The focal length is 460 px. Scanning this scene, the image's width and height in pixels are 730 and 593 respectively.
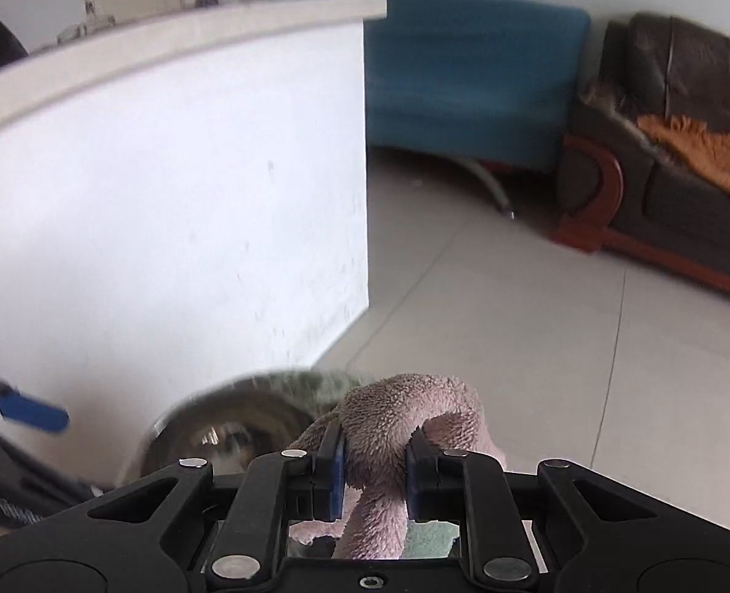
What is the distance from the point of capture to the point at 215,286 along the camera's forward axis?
2.378 ft

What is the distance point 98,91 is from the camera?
424mm

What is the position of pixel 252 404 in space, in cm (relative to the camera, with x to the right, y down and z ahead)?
(-7.5, 7.2, 29.5)

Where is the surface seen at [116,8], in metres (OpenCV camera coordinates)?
(-1.571, -1.856, 2.179)

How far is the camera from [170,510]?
69mm

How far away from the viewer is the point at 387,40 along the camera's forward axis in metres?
1.958

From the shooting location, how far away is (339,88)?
842mm

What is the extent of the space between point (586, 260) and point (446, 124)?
2.413ft

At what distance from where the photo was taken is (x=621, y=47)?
5.201 ft

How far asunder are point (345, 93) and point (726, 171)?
140.8cm

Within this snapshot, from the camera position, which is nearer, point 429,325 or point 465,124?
point 429,325

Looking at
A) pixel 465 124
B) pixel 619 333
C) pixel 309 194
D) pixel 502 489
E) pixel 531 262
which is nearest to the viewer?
pixel 502 489

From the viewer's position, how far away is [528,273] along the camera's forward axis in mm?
1407

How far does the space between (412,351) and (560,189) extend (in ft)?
2.675

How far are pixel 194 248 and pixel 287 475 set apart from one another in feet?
2.055

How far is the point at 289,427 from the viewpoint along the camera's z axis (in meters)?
0.284

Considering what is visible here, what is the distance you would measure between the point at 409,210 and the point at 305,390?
1.439m

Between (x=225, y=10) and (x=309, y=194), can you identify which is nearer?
(x=225, y=10)

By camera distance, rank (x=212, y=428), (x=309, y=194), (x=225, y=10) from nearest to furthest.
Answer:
(x=212, y=428)
(x=225, y=10)
(x=309, y=194)

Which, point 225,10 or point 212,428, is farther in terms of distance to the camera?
point 225,10

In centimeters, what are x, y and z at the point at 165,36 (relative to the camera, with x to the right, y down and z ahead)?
(-22.8, -30.2, 43.1)

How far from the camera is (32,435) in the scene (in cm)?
46.4

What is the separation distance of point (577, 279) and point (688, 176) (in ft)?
1.705
